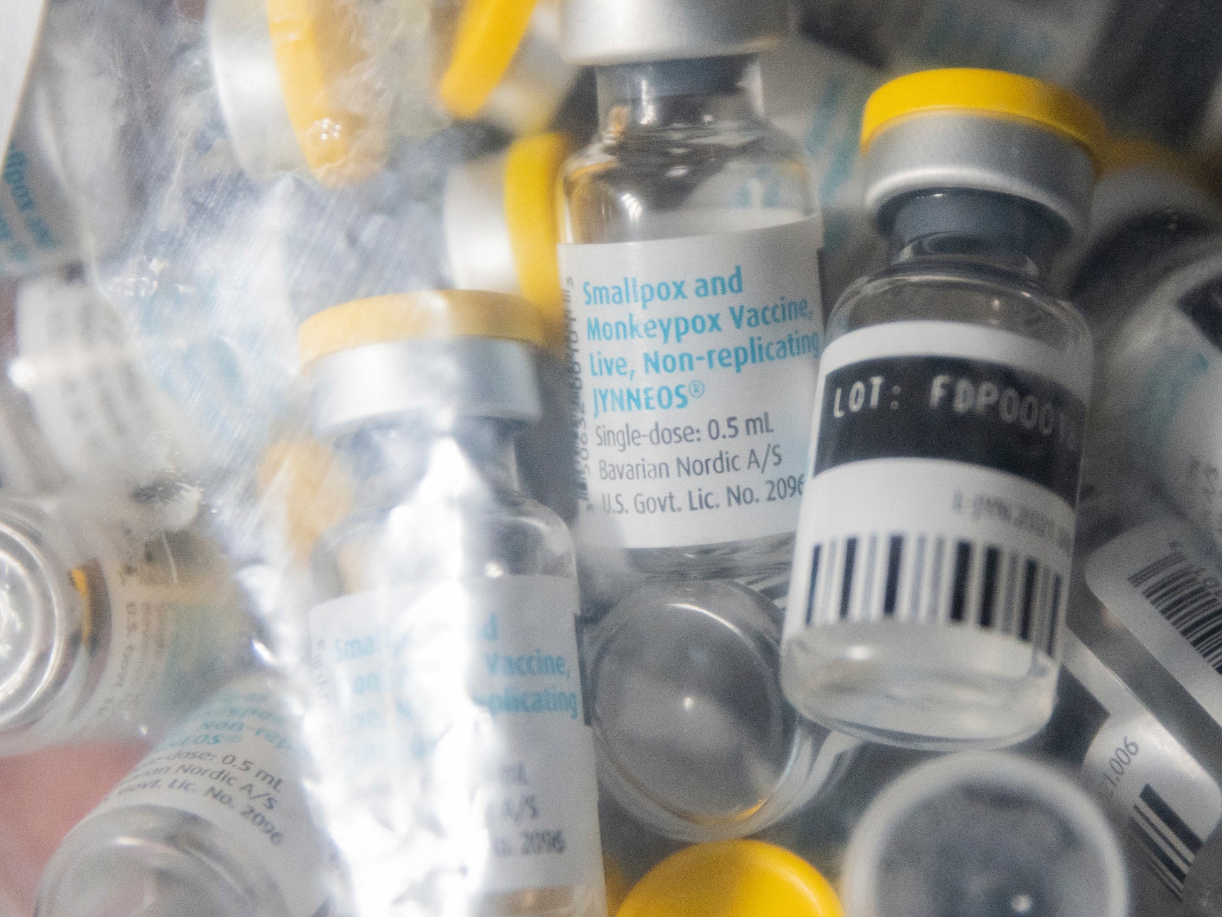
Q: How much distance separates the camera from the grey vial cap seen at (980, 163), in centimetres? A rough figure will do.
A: 13 cm
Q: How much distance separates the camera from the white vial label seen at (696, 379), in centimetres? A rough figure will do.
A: 13 cm
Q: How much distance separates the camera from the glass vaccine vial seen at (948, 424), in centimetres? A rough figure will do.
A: 12 cm
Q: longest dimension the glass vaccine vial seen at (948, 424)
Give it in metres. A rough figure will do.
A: 0.04 m
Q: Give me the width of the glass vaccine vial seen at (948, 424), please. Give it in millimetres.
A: 15 mm
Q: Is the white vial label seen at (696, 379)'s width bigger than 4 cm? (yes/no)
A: no
